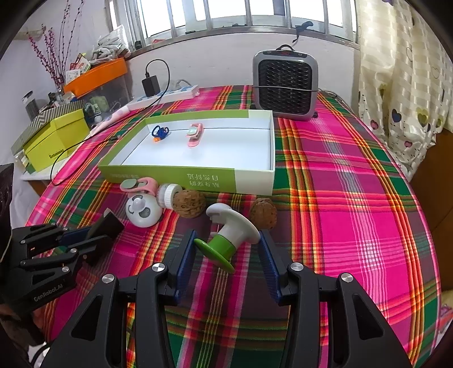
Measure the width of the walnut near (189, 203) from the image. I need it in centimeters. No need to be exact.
Approx. 3 centimetres.
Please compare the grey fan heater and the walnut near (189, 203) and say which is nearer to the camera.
The walnut.
